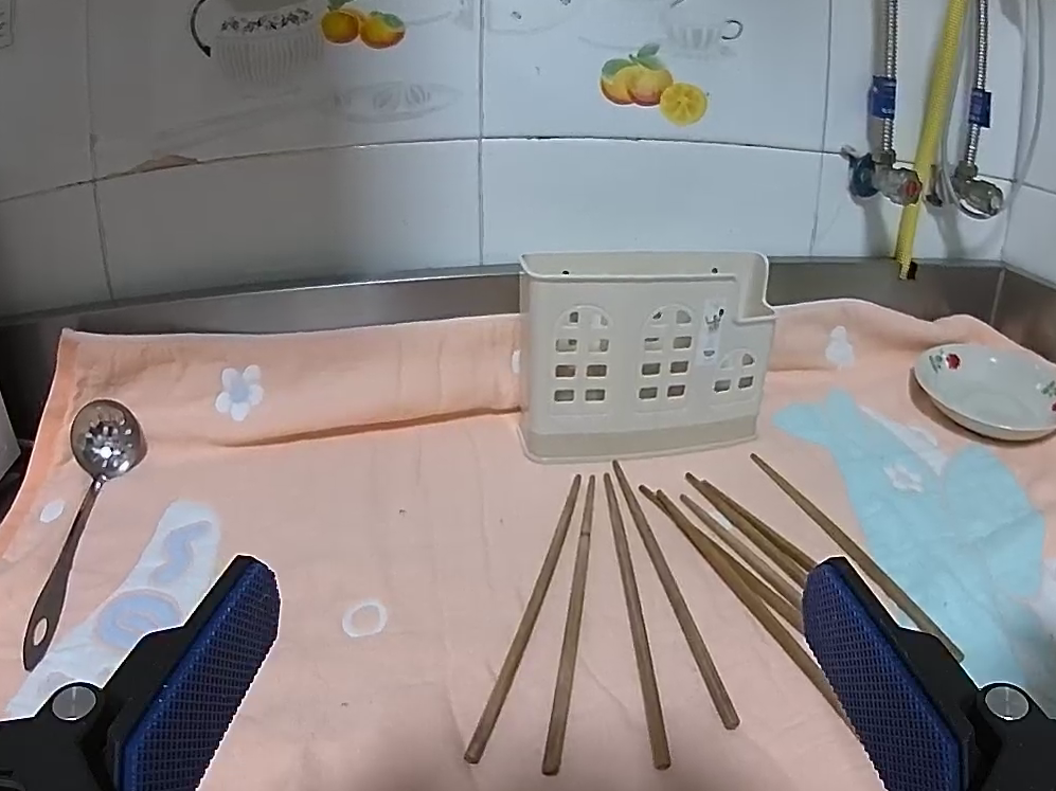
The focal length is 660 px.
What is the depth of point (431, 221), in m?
0.520
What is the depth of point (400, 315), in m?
0.515
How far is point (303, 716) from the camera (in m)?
0.266
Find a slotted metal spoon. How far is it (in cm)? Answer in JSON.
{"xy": [106, 437], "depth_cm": 43.7}
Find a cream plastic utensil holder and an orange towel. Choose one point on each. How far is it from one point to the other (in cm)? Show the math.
Cream plastic utensil holder: pixel (641, 374), depth ≈ 46.3 cm
Orange towel: pixel (376, 501), depth ≈ 43.0 cm
Offset in the image plane ≈ 20.3 cm
Depth offset = 46.3 - 43.0 = 3.3 cm
Total distance = sqrt(offset in the image plane^2 + depth offset^2) = sqrt(20.3^2 + 3.3^2) = 20.6 cm
